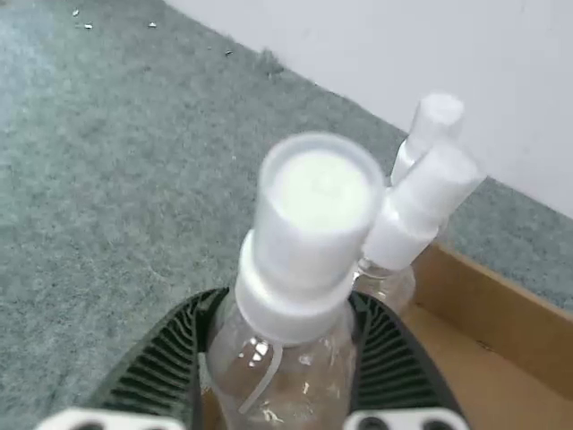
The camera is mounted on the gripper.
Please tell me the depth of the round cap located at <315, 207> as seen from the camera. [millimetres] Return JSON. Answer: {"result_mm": 66}
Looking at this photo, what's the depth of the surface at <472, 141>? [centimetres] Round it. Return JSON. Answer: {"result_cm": 44}
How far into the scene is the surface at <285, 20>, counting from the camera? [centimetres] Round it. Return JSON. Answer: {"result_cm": 52}
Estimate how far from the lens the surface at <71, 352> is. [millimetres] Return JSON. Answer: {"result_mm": 229}
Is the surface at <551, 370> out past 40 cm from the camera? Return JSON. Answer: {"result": false}
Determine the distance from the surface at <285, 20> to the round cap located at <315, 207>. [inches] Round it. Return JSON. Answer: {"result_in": 20}
